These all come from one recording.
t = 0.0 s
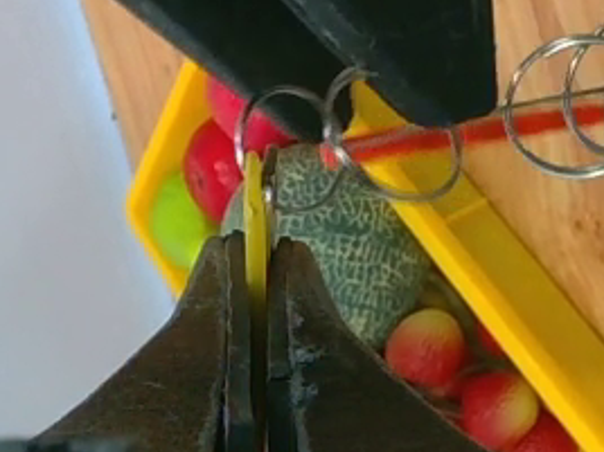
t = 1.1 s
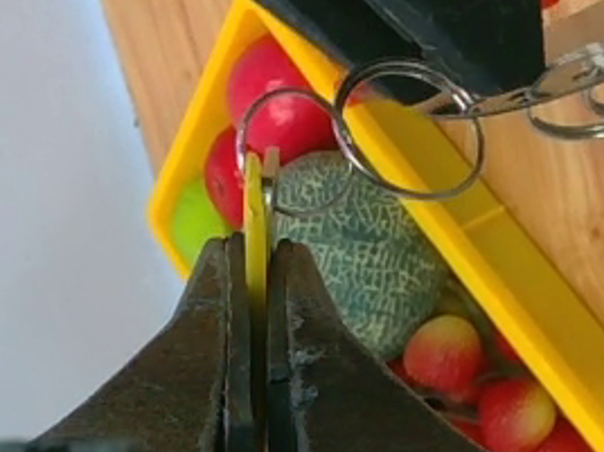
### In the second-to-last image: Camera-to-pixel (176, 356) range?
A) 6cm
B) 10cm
B) 10cm

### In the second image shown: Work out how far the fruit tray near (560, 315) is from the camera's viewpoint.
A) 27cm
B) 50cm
B) 50cm

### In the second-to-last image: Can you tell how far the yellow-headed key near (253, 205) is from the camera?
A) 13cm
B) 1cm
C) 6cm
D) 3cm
A) 13cm

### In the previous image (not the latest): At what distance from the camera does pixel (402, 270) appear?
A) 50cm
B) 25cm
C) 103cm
A) 50cm

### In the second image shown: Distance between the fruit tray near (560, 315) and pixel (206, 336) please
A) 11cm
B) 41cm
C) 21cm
B) 41cm

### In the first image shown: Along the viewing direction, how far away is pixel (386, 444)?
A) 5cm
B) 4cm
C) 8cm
C) 8cm

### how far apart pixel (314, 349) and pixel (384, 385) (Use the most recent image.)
1cm

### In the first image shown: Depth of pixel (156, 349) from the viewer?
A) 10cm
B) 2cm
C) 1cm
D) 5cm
A) 10cm

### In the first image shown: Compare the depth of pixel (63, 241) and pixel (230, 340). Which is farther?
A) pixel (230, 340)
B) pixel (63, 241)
B) pixel (63, 241)

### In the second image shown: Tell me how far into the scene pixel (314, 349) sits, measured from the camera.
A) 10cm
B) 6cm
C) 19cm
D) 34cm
A) 10cm

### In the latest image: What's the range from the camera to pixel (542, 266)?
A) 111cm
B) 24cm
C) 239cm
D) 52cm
D) 52cm

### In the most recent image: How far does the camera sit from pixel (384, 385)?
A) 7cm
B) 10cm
B) 10cm

